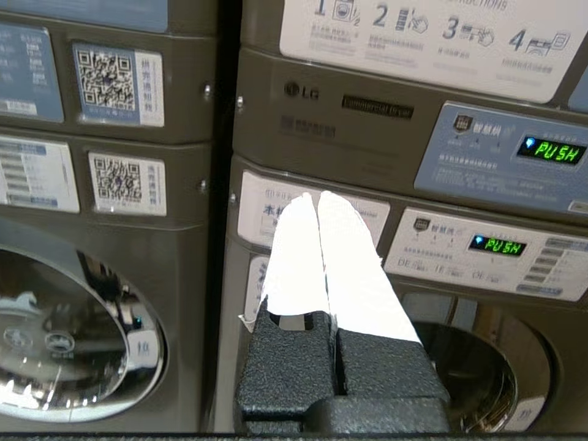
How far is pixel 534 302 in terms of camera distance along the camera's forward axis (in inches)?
23.01

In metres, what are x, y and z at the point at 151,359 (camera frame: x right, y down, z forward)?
(-0.272, 0.265, 0.756)

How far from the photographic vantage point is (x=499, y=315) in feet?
1.995

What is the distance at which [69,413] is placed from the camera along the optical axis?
2.765 feet

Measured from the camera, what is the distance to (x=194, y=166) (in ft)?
1.779

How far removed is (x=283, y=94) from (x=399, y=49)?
12.8 centimetres

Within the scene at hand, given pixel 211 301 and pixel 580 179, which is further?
pixel 211 301

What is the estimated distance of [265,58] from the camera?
0.431m

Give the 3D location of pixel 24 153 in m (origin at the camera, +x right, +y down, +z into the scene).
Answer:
(-0.348, -0.087, 0.504)

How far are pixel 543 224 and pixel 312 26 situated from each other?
0.370 m

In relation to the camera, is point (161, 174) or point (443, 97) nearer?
point (443, 97)

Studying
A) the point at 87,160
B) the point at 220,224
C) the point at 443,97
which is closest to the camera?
the point at 443,97

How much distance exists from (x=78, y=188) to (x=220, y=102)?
228mm

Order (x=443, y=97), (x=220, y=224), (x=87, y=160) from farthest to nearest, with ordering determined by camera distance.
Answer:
(x=220, y=224), (x=87, y=160), (x=443, y=97)

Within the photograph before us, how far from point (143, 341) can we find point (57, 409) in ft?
1.026

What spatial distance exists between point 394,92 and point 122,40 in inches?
11.89

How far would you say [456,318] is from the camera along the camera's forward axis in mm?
618

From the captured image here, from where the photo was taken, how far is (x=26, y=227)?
583 mm

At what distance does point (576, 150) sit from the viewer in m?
0.446

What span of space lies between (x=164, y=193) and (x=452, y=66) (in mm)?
388

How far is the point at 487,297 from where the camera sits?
22.85 inches

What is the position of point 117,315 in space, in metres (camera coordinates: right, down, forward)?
(-0.309, 0.167, 0.693)
